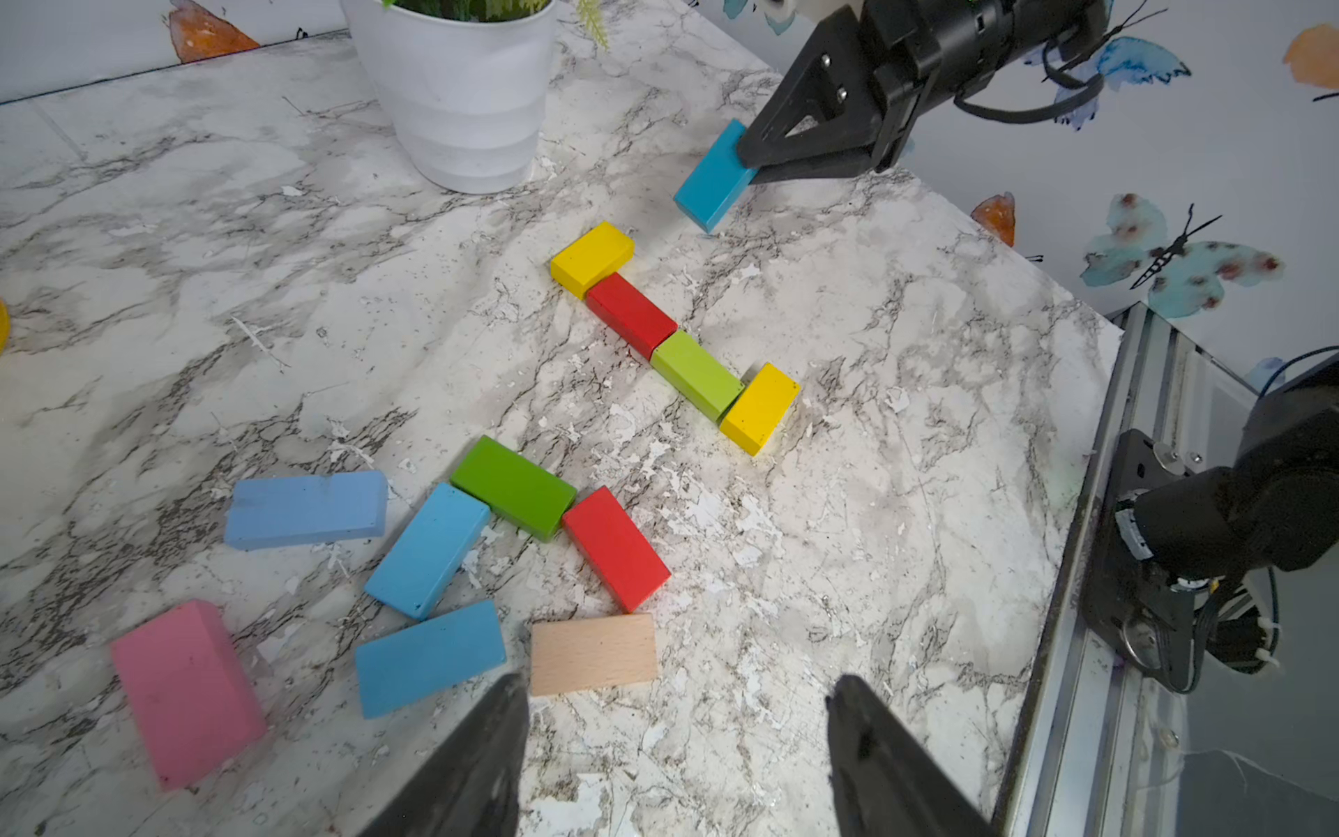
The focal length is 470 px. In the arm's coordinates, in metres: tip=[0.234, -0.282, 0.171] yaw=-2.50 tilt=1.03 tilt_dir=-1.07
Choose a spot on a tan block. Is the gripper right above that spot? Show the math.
Tan block: at (594, 653)
Going straight down, the gripper lands at: (597, 715)
Gap right in the image ≈ -0.005 m
Gap up in the image ≈ 0.024 m
Image right, in the arm's axes = (cos(yaw), sin(yaw)) = (cos(-2.50), sin(-2.50)) = (-0.801, -0.598)
Image up, in the arm's axes = (-sin(yaw), cos(yaw)) = (0.598, -0.801)
Move = gap right * image right + gap up * image up = -0.005 * (-0.801, -0.598) + 0.024 * (0.598, -0.801) = (0.018, -0.016) m
Target = tip + move = (0.234, -0.282) + (0.018, -0.016) = (0.252, -0.298) m
Length of the move = sqrt(0.018^2 + (-0.016)^2) = 0.024 m
Lined up (within 0.02 m)? 0.024 >= 0.02, so no
